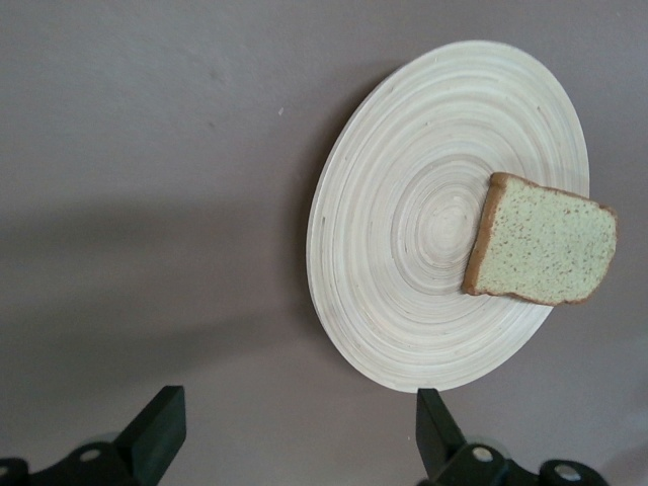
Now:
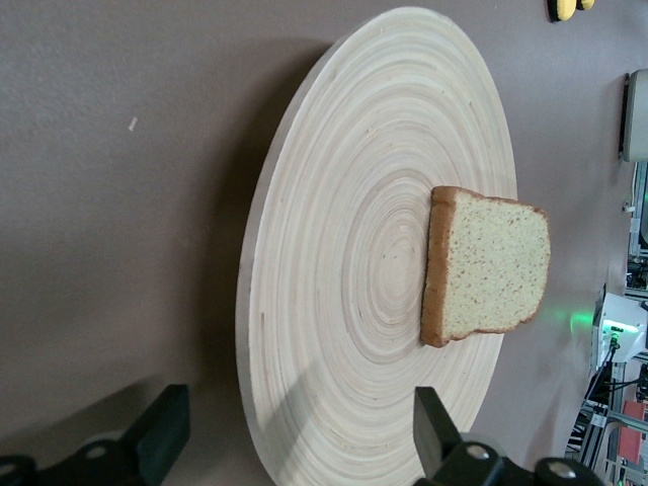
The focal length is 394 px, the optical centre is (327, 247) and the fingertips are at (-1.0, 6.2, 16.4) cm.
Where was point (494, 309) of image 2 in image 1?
[535, 281]
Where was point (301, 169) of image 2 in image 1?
[363, 143]
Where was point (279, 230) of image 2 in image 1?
[343, 175]
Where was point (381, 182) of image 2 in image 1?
[438, 161]
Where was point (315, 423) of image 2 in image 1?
[353, 302]
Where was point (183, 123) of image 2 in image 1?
[307, 112]
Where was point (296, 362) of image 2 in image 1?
[346, 259]
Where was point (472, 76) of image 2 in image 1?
[539, 86]
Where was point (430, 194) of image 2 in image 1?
[489, 177]
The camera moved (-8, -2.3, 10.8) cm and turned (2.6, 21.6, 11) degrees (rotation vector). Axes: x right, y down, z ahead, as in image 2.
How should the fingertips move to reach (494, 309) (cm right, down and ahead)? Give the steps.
Match in image 1: (535, 281)
Lens distortion: small
Without the rotation = (535, 281) rotated by (-2.6, -21.6, -11) degrees = (375, 272)
Shift in x = 375 − 494 = -119 px
Pixels from centre = 375 − 327 = 48 px
Depth = (focal length × move right − pixels from centre × move ahead) / shift = (394 × (-8) − 48 × 10.8) / (-119) = (-3152 − 518.4) / (-119) = -3670.4 / (-119) = 30.8 cm
Right of the camera ≈ 13.2 cm
Down from the camera ≈ 4.9 cm
From the fingertips = (right, down, depth) − fingertips = (13.2, 4.9, 30.8) − (-1.0, 6.2, 16.4) = (14.2, -1.3, 14.4) cm
Between the fingers? no
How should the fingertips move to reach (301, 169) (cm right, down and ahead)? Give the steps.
Match in image 1: (363, 143)
Lens distortion: small
Without the rotation = (363, 143) rotated by (-2.6, -21.6, -11) degrees = (192, 167)
Shift in x = 192 − 301 = -109 px
Pixels from centre = 192 − 327 = -135 px
Depth = (focal length × move right − pixels from centre × move ahead) / shift = (394 × (-8) − (-135) × 10.8) / (-109) = (-3152 − (-1458)) / (-109) = -1694 / (-109) = 15.5 cm
Right of the camera = (x − centre x) × depth / focal length = (301 − 327) × 15.5 / 394 = -1.0 cm
Down from the camera = (y − centre y) × depth / focal length = (169 − 247) × 15.5 / 394 = -3.1 cm
From the fingertips = (right, down, depth) − fingertips = (-1.0, -3.1, 15.5) − (-1.0, 6.2, 16.4) = (0.0, -9.3, -0.9) cm
Between the fingers? no
